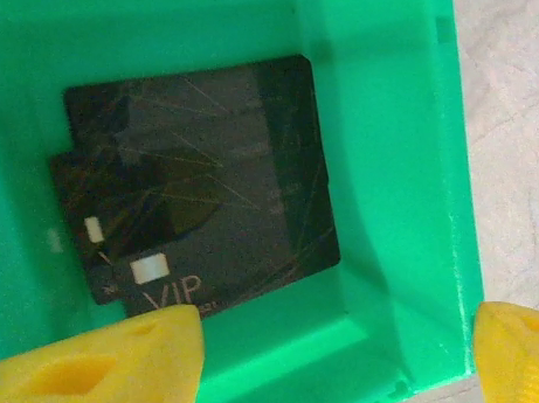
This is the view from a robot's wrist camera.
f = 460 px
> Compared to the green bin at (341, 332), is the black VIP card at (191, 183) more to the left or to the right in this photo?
Left
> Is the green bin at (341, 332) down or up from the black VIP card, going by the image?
Down
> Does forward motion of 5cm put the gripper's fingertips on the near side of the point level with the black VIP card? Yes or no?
Yes
